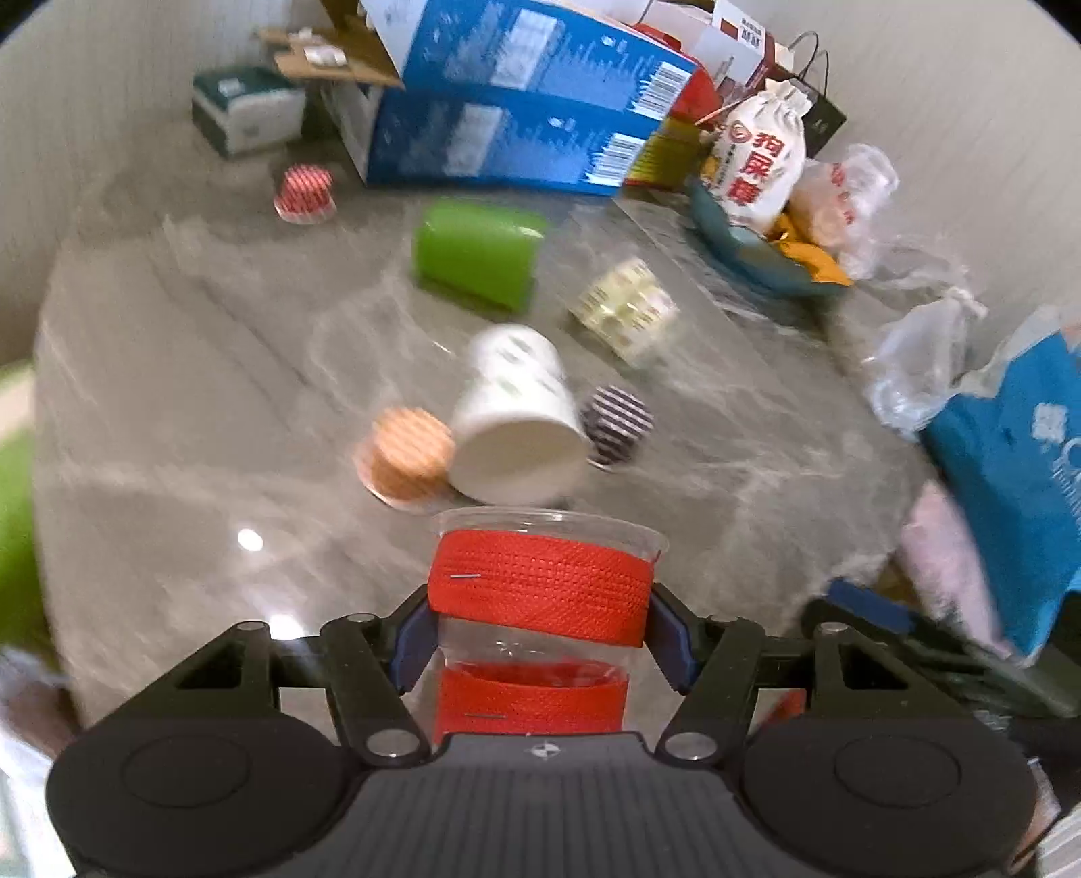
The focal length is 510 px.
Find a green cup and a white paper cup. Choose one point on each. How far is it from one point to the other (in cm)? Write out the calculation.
Green cup: at (474, 248), depth ≈ 29.7 cm
White paper cup: at (519, 440), depth ≈ 22.8 cm
Gap across the image ≈ 13.5 cm
Depth gap = 29.7 − 22.8 = 6.9 cm
Straight-line distance = √(gap across the image² + depth gap²) = √(13.5² + 6.9²) = 15.2 cm
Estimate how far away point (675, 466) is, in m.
0.333
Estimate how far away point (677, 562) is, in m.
0.294
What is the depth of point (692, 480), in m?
0.332
